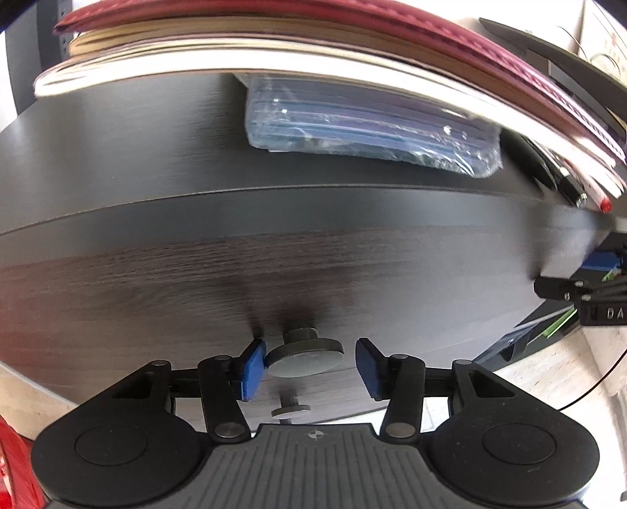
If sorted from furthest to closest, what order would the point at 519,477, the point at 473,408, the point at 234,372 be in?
1. the point at 234,372
2. the point at 473,408
3. the point at 519,477

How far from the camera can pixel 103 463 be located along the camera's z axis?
3.8 cm

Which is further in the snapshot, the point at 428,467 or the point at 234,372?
the point at 234,372

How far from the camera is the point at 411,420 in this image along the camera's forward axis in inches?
2.53

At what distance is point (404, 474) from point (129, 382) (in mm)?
85

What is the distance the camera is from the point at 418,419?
0.212 ft

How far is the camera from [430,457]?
0.05 meters

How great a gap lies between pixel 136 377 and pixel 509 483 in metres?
0.11

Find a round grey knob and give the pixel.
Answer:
[306, 357]

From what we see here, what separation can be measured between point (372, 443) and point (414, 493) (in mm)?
16

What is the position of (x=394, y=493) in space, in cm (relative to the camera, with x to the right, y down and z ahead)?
(1.4, 4.0, 4.1)

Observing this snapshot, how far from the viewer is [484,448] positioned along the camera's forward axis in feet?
0.16

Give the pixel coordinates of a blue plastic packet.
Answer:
(368, 133)

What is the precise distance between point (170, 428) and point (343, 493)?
0.04 m

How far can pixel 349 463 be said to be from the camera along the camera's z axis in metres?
0.05

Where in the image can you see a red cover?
(390, 18)

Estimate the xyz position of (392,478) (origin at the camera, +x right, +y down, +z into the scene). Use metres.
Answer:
(0.014, 0.039, 0.045)

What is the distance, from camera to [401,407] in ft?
0.24

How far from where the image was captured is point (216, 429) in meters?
0.06

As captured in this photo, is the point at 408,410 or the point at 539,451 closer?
the point at 539,451
